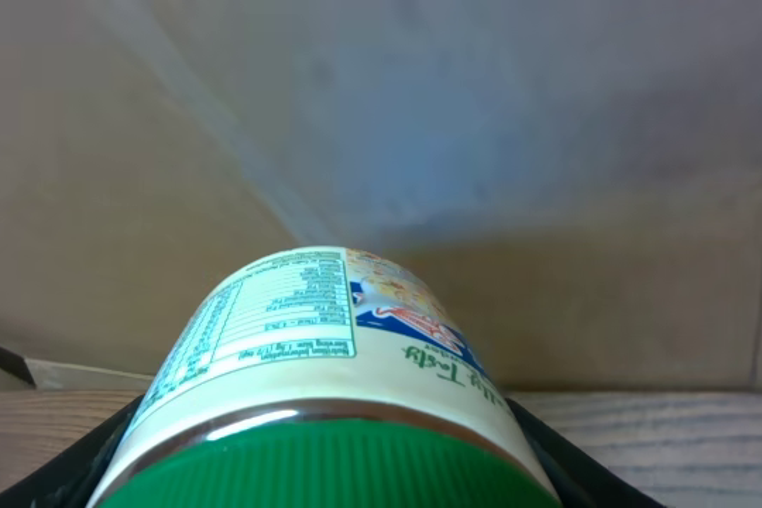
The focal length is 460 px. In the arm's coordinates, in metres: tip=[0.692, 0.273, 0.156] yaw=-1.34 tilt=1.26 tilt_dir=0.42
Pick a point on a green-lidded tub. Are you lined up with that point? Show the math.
Green-lidded tub: at (308, 369)
Going straight down, the gripper lands at: (332, 419)
Gap right in the picture ~ 0.014 m (measured in the arm's xy plane; from this camera angle, the point appears left of the landing spot)
Gap up in the picture ~ -0.007 m (measured in the arm's xy plane; from this camera angle, the point appears above the landing spot)
Picture right, in the arm's axes = (cos(yaw), sin(yaw)) = (cos(-1.34), sin(-1.34)) = (0.229, -0.973)
Picture up, in the arm's axes = (-sin(yaw), cos(yaw)) = (0.973, 0.229)
Move = gap right * picture right + gap up * picture up = 0.014 * (0.229, -0.973) + (-0.007) * (0.973, 0.229) = (-0.004, -0.015) m
Target = tip + move = (0.692, 0.273) + (-0.004, -0.015) = (0.688, 0.258) m
Distance to move = sqrt((-0.004)**2 + (-0.015)**2) = 0.016 m
Lined up (within 0.02 m)? 0.016 < 0.02, so yes
